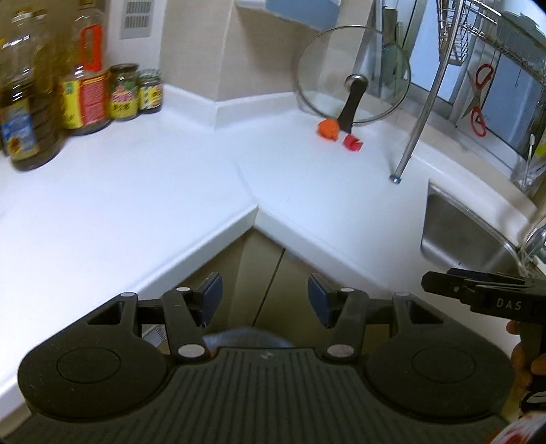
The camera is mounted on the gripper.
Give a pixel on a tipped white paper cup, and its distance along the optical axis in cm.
I can't find the tipped white paper cup in this picture.
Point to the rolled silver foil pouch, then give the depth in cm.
I don't see the rolled silver foil pouch anywhere in the frame.
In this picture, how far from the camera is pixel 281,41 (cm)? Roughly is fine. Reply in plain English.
Maybe 50 centimeters.
